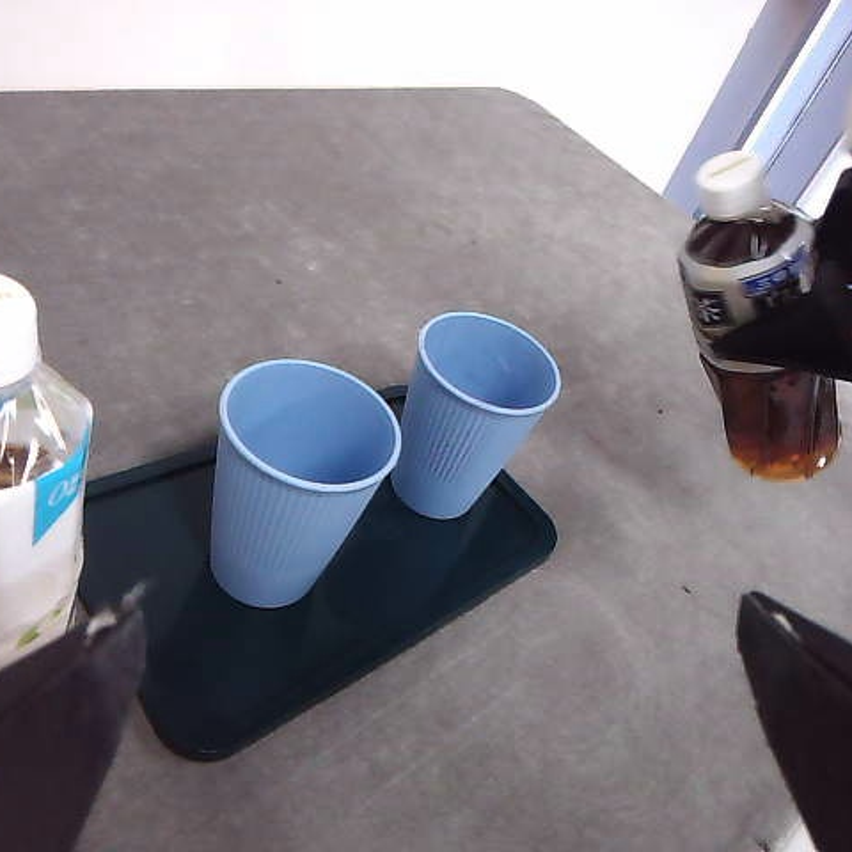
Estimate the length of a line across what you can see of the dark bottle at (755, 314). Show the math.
Real span: about 19.6 cm
Endpoints: (732, 153), (779, 480)
Span in the image = sqrt((779 - 732)^2 + (480 - 153)^2) = 330 px
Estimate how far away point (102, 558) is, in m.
0.403
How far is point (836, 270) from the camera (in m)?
0.392
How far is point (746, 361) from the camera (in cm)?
43.8
